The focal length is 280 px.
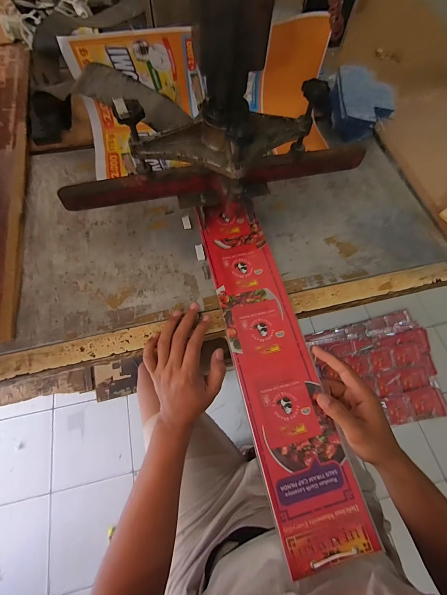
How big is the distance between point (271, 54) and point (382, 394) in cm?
129.6

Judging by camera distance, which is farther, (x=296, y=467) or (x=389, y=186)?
(x=389, y=186)

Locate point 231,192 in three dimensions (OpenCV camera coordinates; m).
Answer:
(0.011, -0.148, 0.394)

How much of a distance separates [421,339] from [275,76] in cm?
123.7

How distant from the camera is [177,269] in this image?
0.450 meters

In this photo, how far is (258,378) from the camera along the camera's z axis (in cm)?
38.3

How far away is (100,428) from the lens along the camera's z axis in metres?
1.175

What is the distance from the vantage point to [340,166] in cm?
49.2

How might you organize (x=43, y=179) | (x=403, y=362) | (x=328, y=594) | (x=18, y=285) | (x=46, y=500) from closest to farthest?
1. (x=328, y=594)
2. (x=18, y=285)
3. (x=43, y=179)
4. (x=46, y=500)
5. (x=403, y=362)

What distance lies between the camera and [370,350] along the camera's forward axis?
4.126ft

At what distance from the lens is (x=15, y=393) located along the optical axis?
1195 mm

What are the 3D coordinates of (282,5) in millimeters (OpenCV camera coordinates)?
(101, -499, 479)

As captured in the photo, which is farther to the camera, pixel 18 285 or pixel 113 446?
pixel 113 446

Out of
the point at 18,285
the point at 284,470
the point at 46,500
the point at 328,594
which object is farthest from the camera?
the point at 46,500

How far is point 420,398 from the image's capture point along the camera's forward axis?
1248 mm

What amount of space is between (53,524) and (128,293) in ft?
3.751

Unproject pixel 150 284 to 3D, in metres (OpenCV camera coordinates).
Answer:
(-0.114, -0.021, 0.437)

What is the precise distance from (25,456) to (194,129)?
4.492 feet

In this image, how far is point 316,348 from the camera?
0.390 meters

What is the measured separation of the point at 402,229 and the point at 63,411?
4.460ft

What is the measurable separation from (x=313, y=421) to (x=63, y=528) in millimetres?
1194

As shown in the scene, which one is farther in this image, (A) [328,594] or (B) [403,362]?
(B) [403,362]

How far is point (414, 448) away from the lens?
1196mm
